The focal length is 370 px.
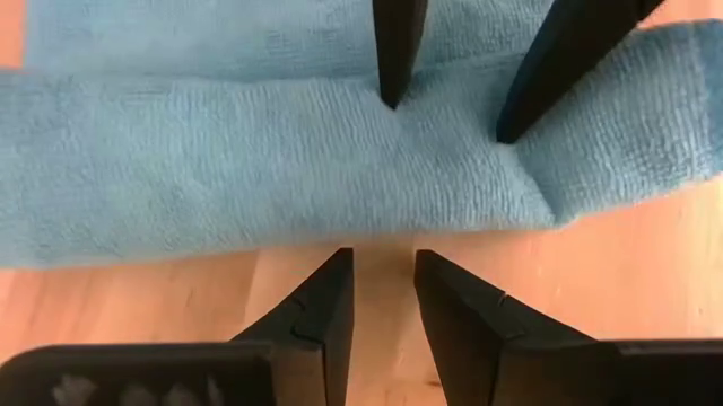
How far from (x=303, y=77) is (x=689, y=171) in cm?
11.0

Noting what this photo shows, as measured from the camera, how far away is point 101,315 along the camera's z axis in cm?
11.0

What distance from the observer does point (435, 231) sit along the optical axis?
0.339 feet

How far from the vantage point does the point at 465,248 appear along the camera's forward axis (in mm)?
112

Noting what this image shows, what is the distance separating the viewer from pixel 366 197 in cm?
10.1

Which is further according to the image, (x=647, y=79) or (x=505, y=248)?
(x=505, y=248)

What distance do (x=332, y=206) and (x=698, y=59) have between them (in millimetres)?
93

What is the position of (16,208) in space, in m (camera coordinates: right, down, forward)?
(-0.090, 0.001, 0.095)

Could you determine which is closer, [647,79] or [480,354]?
[480,354]

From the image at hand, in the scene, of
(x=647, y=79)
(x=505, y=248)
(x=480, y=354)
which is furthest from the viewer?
(x=505, y=248)

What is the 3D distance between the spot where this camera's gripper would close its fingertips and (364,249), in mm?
11

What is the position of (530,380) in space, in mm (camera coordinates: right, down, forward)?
(24, 25, 52)

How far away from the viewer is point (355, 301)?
10.9cm

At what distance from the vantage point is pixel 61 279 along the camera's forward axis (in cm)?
11.1

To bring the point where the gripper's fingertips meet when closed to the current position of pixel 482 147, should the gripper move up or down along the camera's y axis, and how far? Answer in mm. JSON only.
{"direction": "up", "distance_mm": 34}

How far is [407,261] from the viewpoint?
112 mm

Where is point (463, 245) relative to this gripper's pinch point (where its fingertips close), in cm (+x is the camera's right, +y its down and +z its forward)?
(2.1, -0.6, 0.3)

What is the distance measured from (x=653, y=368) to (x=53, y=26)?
182 millimetres

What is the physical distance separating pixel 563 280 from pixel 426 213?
0.047 m

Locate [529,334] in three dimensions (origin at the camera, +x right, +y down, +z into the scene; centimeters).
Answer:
(2.8, 2.2, 6.1)

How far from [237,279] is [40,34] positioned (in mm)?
112

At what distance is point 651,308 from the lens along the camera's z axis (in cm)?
10.4

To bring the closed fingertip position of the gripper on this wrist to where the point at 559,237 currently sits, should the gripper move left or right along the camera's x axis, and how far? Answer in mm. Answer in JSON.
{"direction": "right", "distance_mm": 50}

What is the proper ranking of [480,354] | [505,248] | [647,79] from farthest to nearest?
[505,248], [647,79], [480,354]

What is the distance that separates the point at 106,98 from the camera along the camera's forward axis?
0.327 feet

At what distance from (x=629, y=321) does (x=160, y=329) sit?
0.448 ft

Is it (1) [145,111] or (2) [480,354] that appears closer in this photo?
(2) [480,354]
